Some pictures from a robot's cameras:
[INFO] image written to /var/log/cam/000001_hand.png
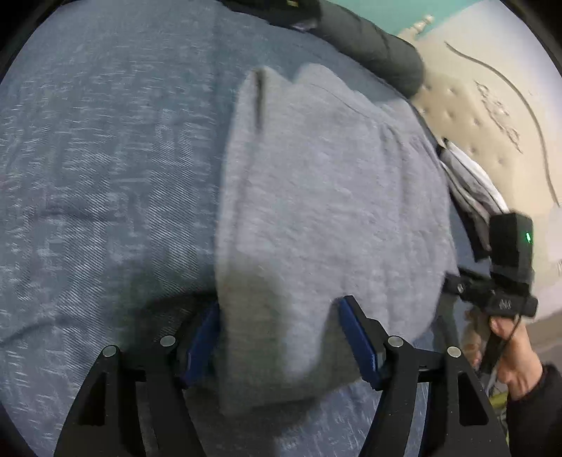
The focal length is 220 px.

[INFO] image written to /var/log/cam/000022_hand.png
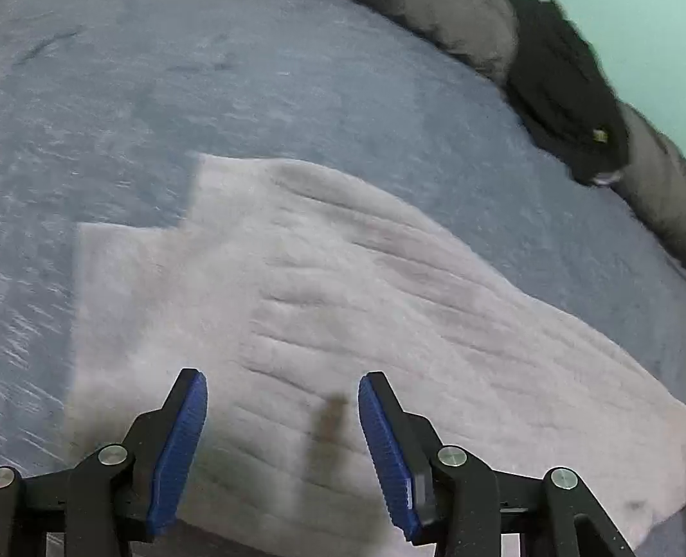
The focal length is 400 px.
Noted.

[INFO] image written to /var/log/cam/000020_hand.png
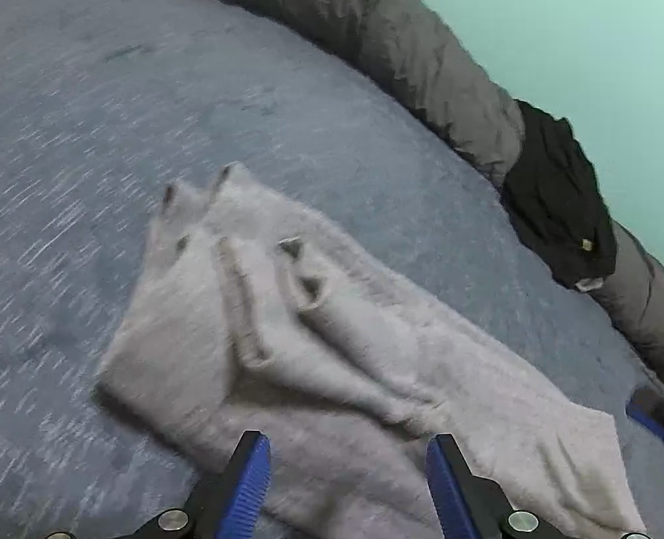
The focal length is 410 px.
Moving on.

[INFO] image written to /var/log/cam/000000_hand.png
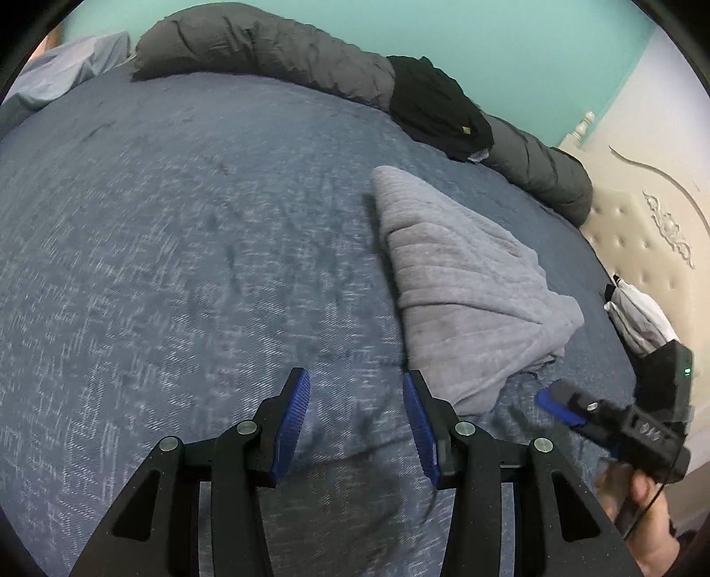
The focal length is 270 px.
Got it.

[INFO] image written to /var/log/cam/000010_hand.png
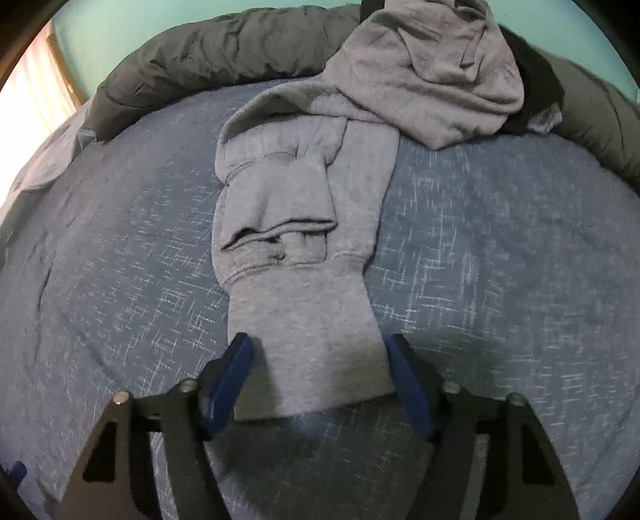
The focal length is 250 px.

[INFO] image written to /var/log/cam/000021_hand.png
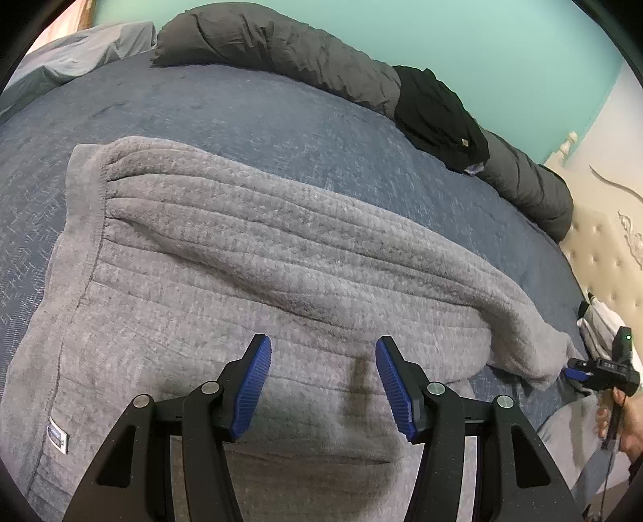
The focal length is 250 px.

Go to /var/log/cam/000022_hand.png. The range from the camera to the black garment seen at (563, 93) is 62.5 centimeters.
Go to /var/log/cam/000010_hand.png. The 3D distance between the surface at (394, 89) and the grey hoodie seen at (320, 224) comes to 23.1 centimeters.
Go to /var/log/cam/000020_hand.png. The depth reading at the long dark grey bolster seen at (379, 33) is 64.8 centimeters.
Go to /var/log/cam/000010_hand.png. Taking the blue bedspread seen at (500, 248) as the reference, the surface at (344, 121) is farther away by 10.3 centimeters.
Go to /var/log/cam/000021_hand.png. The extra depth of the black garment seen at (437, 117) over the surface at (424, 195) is 20.8 centimeters.
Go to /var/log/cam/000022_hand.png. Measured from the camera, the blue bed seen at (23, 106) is 18.0 centimeters away.
